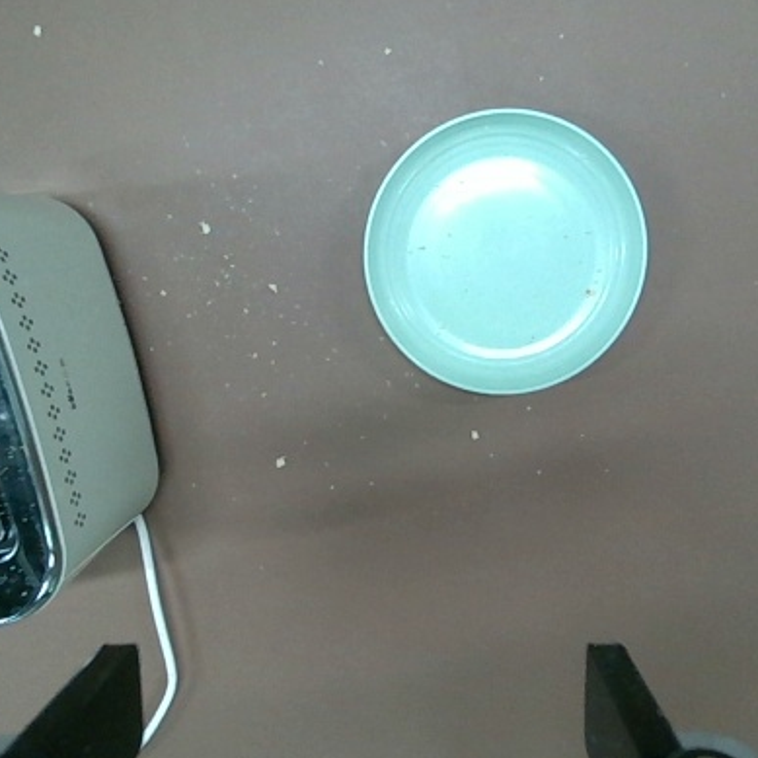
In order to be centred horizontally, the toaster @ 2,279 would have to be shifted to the right.
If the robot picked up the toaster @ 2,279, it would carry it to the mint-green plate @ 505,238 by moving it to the right in the frame.
